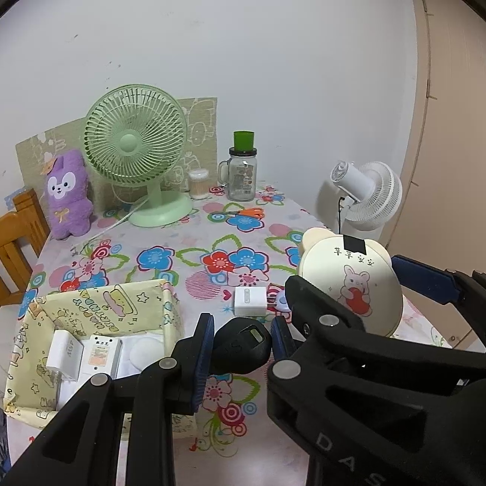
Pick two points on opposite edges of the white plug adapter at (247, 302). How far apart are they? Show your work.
Physical span: about 4.7 cm
Edge pixels: (233, 302), (267, 302)
Span in pixels = 267 - 233 = 34 px
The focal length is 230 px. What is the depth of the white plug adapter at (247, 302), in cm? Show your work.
Depth = focal length * physical span / span in pixels = 230 * 4.7 / 34 = 31.8 cm
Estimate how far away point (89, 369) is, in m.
0.211
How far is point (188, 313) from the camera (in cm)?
32.5
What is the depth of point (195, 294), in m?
0.353
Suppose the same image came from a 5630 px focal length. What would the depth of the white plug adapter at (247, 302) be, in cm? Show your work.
Depth = focal length * physical span / span in pixels = 5630 * 4.7 / 34 = 778.3 cm
